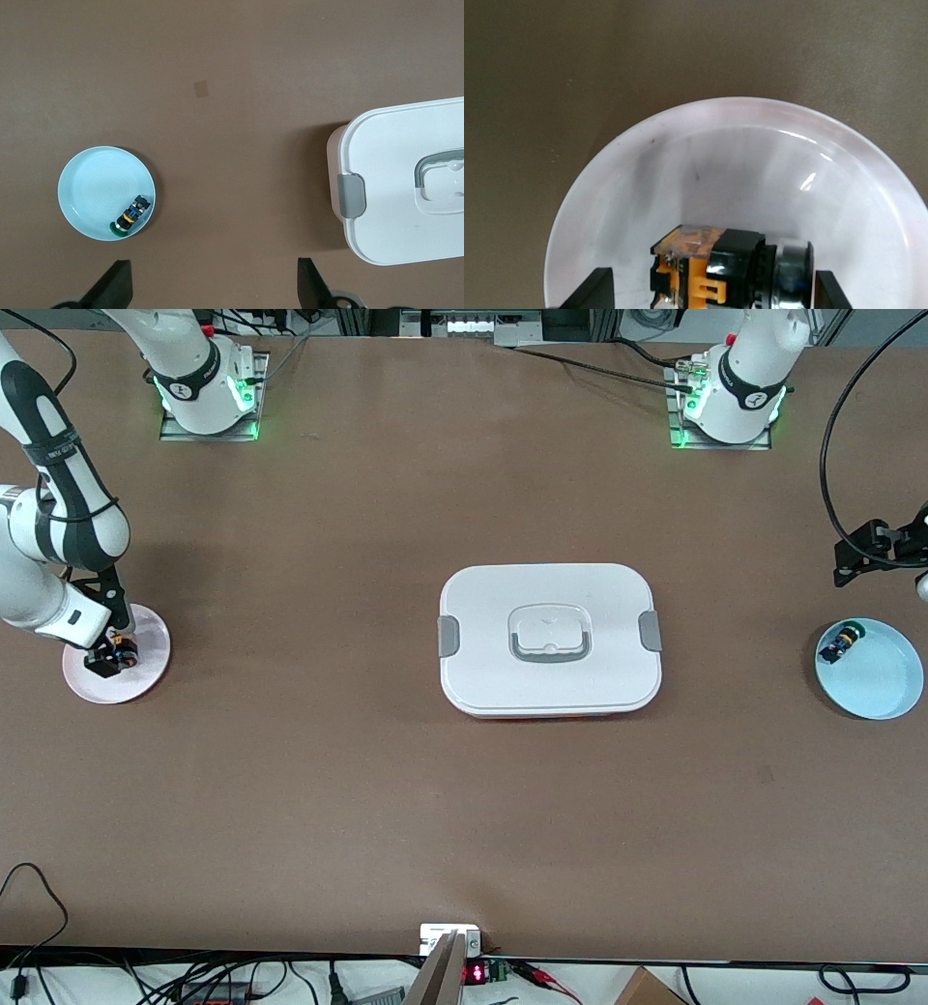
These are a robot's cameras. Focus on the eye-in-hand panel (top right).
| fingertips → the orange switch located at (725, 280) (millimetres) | 27 |
